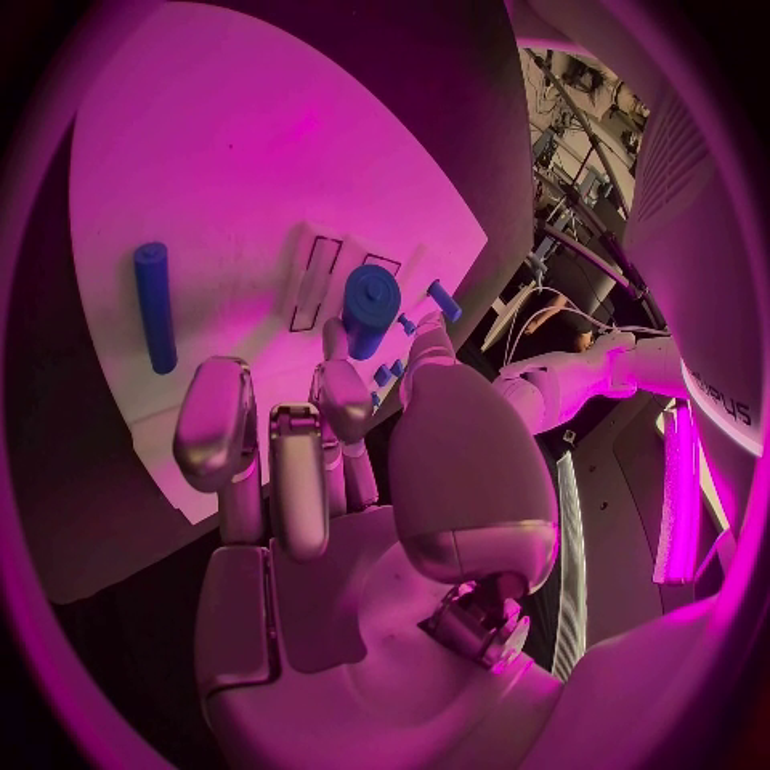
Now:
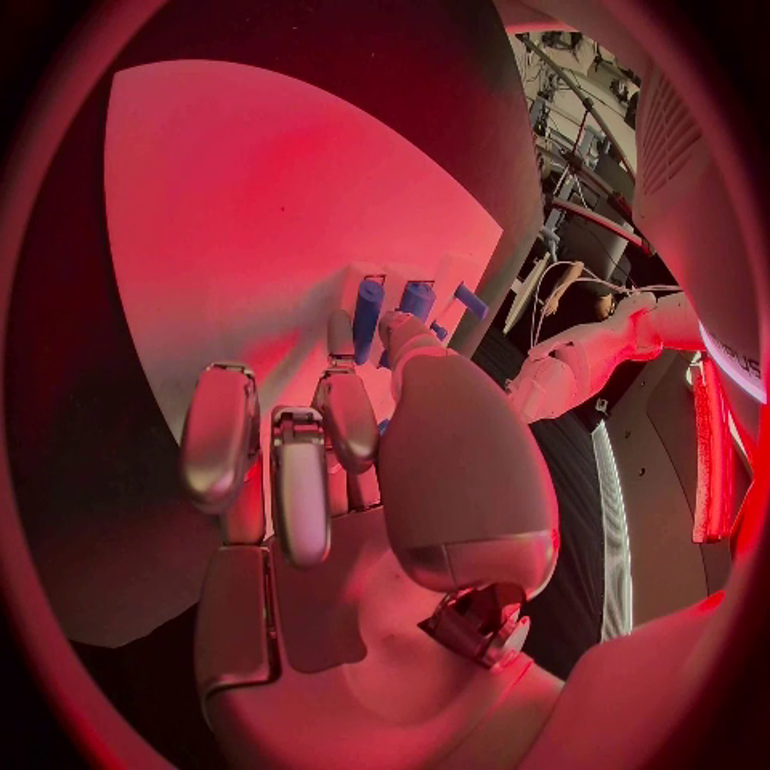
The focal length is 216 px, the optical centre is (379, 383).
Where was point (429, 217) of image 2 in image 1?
[404, 197]
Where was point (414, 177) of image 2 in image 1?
[390, 148]
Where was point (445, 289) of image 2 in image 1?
[417, 281]
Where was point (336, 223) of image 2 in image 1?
[293, 176]
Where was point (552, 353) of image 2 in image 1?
[524, 375]
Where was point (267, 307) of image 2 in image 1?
[209, 252]
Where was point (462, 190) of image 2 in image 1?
[446, 180]
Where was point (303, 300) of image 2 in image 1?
[251, 253]
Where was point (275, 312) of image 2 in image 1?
[218, 259]
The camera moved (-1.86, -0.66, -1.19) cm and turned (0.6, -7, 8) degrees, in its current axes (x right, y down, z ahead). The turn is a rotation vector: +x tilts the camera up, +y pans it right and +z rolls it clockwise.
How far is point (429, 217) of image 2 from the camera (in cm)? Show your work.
In image 1: (404, 197)
Lens distortion: too large to triangulate
Estimated depth ≈ 14.2 cm
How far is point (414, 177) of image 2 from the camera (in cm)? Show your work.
In image 1: (390, 148)
Lens distortion: too large to triangulate
Estimated depth ≈ 11.0 cm
